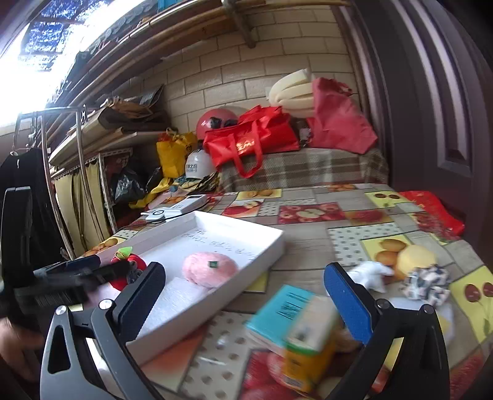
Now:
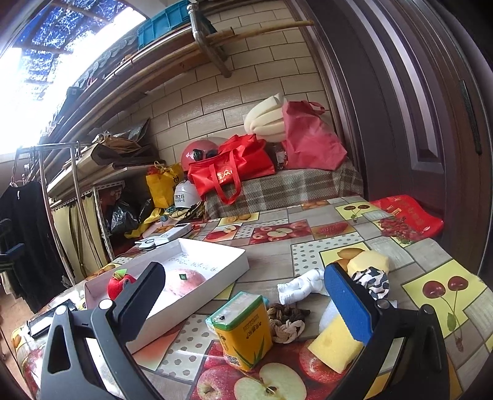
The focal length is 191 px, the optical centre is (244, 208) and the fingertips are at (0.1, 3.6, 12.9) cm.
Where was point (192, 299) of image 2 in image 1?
[223, 294]
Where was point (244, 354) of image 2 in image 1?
[314, 377]
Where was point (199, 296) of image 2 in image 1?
[231, 289]
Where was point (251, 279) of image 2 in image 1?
[288, 267]
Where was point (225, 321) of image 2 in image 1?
[306, 342]
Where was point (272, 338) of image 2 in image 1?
[336, 349]
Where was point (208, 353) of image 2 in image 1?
[247, 367]
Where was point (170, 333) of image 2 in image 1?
[192, 337]
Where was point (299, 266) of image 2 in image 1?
[342, 254]
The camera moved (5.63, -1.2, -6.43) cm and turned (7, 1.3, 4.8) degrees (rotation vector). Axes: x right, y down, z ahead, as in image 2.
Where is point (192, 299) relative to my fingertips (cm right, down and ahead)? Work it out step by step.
Same point in image 1: (223, 294)
Lens distortion: too large to triangulate
Depth by eye ≈ 25.1 cm
Right of the camera ≈ -7.6 cm
Down from the camera ≈ 13.5 cm
Offset = (right, down, depth) − fingertips = (-7.6, 13.5, 25.1) − (0.1, 3.6, 12.9) = (-7.7, 9.9, 12.2) cm
Would the fingertips close on that exact spot? no
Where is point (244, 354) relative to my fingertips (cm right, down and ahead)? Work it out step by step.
Same point in image 1: (314, 377)
Lens distortion: too large to triangulate
Depth by eye ≈ 13.6 cm
Right of the camera ≈ 0.1 cm
Down from the camera ≈ 13.4 cm
Offset = (right, down, depth) − fingertips = (0.1, 13.4, 13.6) − (0.1, 3.6, 12.9) = (0.0, 9.8, 0.7) cm
Would the fingertips close on that exact spot? no
